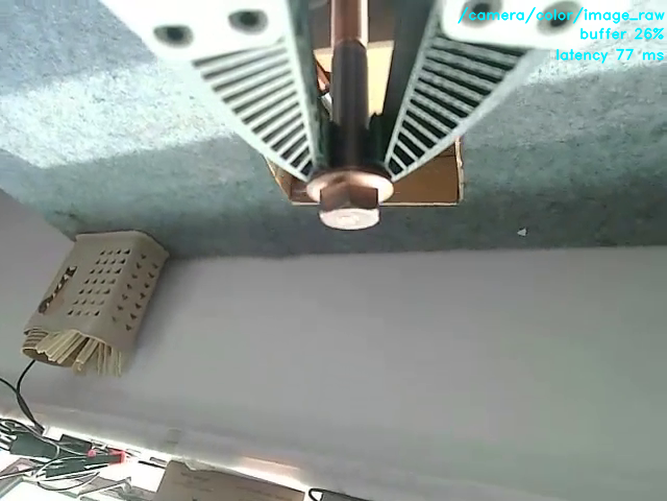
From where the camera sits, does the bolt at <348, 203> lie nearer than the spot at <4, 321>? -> Yes
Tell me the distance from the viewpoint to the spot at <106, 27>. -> 37.7 cm
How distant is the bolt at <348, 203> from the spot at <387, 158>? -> 1.5 cm
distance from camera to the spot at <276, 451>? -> 47.1 cm
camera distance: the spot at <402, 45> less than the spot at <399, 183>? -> Yes
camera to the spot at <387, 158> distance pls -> 11.6 cm
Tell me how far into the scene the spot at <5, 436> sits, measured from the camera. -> 67.6 cm
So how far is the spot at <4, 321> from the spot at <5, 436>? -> 18.9 cm
